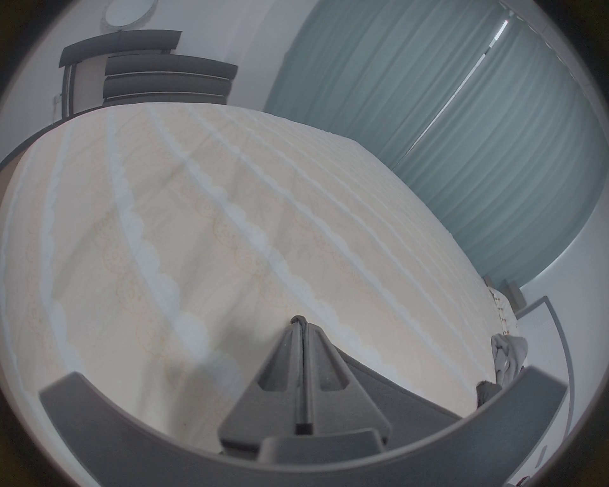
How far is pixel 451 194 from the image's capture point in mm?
1009

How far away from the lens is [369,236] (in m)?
0.22

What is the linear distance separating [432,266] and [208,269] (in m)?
0.39

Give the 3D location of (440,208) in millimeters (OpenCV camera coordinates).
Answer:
(1134, -293, 1108)

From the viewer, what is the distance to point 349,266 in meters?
0.17

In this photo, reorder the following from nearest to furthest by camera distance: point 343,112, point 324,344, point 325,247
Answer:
point 324,344
point 325,247
point 343,112

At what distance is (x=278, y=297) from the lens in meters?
0.11

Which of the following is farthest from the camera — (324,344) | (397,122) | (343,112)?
(343,112)

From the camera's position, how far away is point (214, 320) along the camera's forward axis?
0.276 feet

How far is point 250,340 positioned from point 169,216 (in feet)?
0.35

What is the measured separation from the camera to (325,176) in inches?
10.97

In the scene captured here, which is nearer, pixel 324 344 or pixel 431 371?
pixel 324 344

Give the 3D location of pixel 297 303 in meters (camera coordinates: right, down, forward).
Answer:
(-0.005, 0.044, 0.117)

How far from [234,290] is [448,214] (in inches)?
63.58

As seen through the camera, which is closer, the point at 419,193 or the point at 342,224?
the point at 342,224

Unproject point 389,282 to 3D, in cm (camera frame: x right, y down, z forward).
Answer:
(10.4, 4.7, 18.5)

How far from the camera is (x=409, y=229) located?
1.125 feet

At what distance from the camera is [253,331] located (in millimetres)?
92

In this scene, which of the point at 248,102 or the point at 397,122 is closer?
the point at 397,122

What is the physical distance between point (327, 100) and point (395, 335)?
6.065 ft

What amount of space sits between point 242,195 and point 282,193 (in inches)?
1.96

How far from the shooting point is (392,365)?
0.385ft

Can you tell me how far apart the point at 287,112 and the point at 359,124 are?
0.85m
